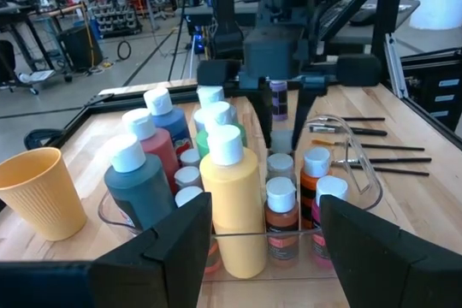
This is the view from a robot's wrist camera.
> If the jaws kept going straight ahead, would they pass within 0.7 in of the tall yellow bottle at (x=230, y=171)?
nope
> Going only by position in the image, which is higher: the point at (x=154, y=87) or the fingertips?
the point at (x=154, y=87)
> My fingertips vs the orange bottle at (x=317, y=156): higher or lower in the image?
lower
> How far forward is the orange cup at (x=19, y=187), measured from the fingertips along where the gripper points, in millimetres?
approx. 172 mm
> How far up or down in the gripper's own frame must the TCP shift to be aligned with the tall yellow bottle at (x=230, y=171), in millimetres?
down: 29 mm
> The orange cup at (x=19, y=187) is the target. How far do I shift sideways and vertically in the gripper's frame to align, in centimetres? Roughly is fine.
left: 25 cm; down: 8 cm
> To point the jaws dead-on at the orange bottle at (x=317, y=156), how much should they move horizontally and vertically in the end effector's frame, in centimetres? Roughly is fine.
right: 7 cm; down: 4 cm
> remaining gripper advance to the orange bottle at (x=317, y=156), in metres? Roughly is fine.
approx. 0.17 m
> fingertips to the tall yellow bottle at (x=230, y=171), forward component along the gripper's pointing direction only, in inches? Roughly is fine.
approx. 4 in
